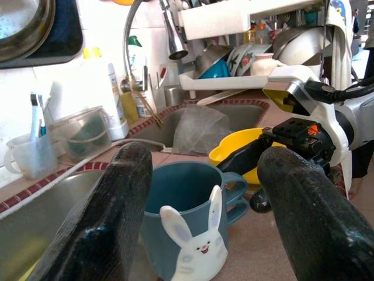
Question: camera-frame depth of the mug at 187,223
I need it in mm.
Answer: 179

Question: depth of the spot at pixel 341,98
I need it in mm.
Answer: 189

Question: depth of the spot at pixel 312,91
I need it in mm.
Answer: 206

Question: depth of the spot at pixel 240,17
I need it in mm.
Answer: 695

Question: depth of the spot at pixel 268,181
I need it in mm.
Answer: 95

